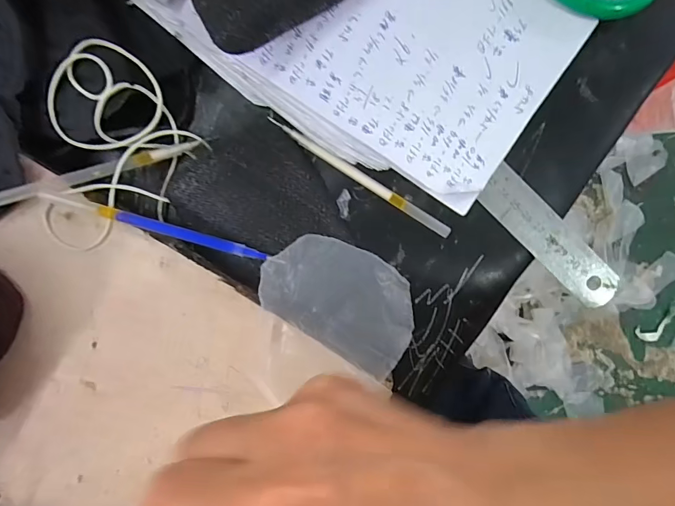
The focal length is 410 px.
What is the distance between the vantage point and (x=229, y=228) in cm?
23.1

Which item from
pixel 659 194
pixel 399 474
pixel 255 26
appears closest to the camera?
pixel 399 474

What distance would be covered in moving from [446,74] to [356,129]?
5.9 cm

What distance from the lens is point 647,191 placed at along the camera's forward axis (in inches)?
35.51

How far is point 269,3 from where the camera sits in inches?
7.75

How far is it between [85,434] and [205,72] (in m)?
0.212

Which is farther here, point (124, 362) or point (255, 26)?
point (124, 362)

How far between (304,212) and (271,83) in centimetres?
7.1

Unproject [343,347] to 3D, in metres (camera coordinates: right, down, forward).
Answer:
(0.004, 0.052, 0.225)

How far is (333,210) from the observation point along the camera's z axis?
0.239 m

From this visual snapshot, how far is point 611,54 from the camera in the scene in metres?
0.222

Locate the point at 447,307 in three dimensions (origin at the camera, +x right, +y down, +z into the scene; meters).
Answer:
(0.065, 0.032, 0.236)

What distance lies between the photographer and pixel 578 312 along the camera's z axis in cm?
93.2

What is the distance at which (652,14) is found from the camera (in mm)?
217

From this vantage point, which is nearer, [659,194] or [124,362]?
[124,362]

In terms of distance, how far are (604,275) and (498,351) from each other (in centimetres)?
74.9

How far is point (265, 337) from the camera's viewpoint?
224mm

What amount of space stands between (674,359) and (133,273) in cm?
120.7

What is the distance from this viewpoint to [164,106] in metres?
0.237

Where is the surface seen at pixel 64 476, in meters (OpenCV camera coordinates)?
(-0.146, 0.121, 0.240)

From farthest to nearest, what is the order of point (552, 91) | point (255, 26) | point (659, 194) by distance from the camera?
point (659, 194) → point (552, 91) → point (255, 26)

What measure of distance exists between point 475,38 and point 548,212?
4.23 inches
